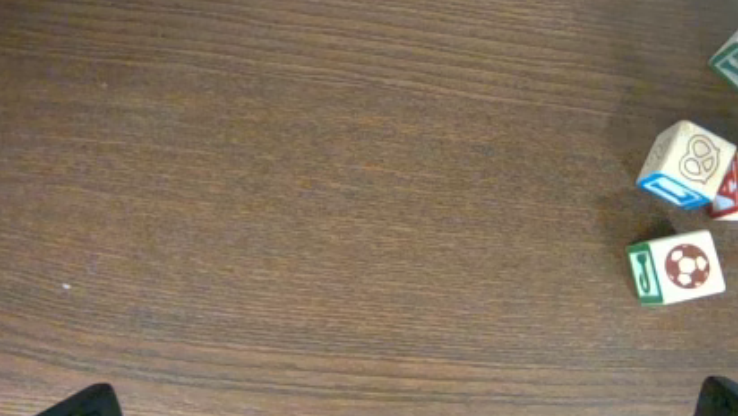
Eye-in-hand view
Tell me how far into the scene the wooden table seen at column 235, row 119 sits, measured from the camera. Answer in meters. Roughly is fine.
0.32 meters
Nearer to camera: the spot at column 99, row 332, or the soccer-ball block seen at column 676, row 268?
The soccer-ball block seen at column 676, row 268
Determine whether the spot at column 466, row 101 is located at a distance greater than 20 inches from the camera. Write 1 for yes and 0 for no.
0
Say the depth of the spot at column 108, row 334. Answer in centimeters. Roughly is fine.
30 centimeters
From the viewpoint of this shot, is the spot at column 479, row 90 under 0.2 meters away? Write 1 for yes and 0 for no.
0
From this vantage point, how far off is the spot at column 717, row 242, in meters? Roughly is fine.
0.29 meters
